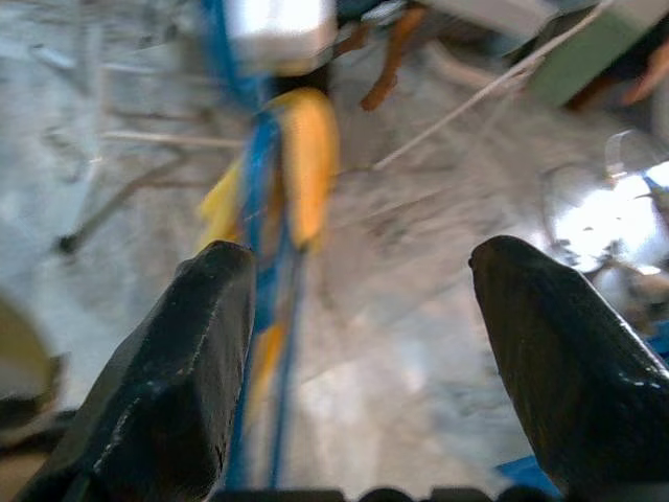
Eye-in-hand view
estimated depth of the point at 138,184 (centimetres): 101
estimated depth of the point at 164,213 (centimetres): 100
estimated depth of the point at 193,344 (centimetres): 6
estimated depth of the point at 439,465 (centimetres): 93
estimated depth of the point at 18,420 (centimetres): 43
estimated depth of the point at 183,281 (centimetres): 7
